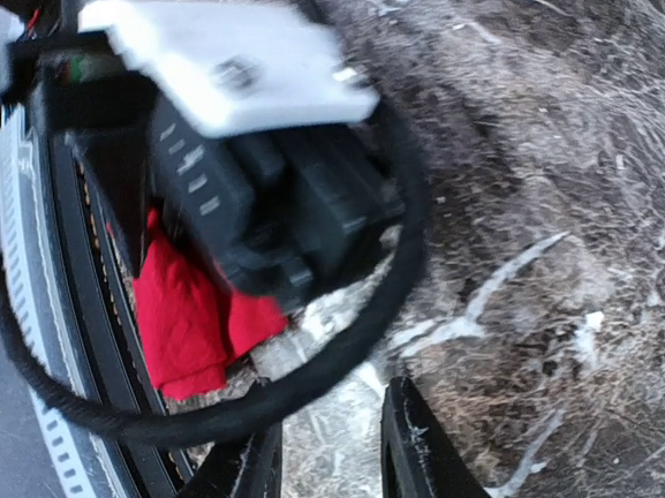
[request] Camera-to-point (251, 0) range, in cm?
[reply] 18.4
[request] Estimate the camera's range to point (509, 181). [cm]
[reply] 12.9
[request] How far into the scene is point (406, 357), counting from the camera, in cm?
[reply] 13.2
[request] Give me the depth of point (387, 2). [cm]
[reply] 15.5
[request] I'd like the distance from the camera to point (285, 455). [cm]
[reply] 14.1
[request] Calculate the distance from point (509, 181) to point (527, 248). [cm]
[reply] 2.4
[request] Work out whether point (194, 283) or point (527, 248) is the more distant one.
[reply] point (194, 283)
